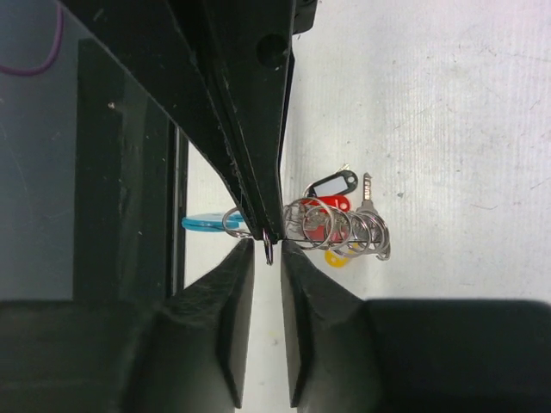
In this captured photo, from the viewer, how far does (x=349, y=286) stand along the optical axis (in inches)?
12.67

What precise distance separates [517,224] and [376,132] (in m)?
0.14

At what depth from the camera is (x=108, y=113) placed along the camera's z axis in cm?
40.5

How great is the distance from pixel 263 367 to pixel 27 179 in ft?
1.27

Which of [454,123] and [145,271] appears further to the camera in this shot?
[145,271]

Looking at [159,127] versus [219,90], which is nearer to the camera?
[219,90]

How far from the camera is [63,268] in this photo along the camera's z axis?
16.77 inches

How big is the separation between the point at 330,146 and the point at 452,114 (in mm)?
110

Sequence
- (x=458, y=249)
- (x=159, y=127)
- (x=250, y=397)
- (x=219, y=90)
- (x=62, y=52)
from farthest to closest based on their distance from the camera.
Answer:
1. (x=62, y=52)
2. (x=159, y=127)
3. (x=250, y=397)
4. (x=458, y=249)
5. (x=219, y=90)

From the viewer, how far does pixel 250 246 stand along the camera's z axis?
13.9 centimetres

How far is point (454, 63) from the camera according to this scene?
0.974 feet

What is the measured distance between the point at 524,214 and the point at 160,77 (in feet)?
1.02

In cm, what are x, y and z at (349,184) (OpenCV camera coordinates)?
(7.2, -2.0, 32.1)

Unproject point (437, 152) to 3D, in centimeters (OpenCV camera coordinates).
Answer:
(14.6, -4.7, 30.0)

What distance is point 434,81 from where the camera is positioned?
0.990 ft

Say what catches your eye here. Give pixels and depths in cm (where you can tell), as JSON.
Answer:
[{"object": "silver key", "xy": [367, 185], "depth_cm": 31.7}, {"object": "light-blue tag", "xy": [202, 224]}]

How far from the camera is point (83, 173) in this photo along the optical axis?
41.6 cm

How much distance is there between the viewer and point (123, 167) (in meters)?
0.40
